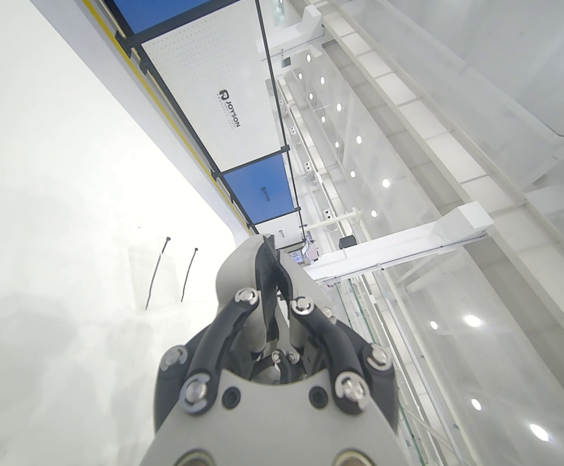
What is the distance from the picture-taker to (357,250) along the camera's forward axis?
2965 mm

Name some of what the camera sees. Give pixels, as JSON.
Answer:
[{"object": "clear sheet", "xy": [138, 258]}]

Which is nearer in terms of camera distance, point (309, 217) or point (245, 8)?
point (245, 8)

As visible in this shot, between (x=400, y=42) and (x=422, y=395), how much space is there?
5951 millimetres

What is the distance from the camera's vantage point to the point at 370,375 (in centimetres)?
6.6

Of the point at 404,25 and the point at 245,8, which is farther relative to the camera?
the point at 404,25

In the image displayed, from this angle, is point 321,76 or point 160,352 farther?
point 321,76

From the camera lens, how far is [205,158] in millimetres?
1696

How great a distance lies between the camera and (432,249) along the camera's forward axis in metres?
2.617

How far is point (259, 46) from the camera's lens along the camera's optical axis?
1352 mm

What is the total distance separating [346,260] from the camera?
9.825ft

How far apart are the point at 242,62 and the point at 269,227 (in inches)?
72.21

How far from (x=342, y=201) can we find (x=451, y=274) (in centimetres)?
241.1

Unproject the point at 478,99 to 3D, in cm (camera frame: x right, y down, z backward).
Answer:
(216.7, -146.6, -243.6)

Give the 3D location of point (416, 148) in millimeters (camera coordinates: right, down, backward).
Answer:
(1935, -1219, -3117)

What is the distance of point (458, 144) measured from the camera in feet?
8.887

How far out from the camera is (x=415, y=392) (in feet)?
13.038

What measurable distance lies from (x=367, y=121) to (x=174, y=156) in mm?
3647
